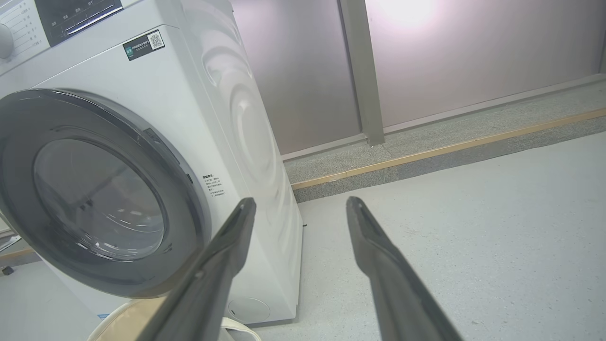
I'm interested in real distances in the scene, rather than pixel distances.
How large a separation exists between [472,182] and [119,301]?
1271 millimetres

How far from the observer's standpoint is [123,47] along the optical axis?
14.05 inches

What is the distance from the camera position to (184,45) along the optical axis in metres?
0.390

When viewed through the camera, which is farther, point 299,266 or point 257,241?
point 299,266

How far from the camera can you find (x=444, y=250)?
69.8cm

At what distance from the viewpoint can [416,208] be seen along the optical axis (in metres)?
0.907

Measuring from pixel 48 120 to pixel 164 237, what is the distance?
28.9 cm

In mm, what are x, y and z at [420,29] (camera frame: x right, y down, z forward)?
(591, -696, 1138)

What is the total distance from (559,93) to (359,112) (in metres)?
1.115

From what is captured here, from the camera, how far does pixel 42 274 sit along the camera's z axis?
3.945 ft

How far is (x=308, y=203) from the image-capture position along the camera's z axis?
3.749 ft

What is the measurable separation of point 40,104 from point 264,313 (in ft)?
2.028

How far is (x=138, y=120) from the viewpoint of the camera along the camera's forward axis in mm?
394

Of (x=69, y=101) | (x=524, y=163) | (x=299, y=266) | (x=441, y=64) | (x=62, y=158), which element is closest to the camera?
(x=69, y=101)

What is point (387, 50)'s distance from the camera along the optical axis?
3.869 ft

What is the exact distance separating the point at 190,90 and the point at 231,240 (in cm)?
37.1

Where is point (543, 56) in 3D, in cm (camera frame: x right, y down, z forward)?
(127.9, -59.7, 116.0)

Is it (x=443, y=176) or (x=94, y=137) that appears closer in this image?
(x=94, y=137)

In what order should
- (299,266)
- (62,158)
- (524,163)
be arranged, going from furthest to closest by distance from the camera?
(524,163) → (299,266) → (62,158)

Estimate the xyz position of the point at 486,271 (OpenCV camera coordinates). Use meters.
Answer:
(0.489, 0.269, 0.599)

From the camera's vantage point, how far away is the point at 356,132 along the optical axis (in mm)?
1358

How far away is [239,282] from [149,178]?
30.5 centimetres

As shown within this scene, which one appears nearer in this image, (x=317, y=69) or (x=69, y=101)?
(x=69, y=101)
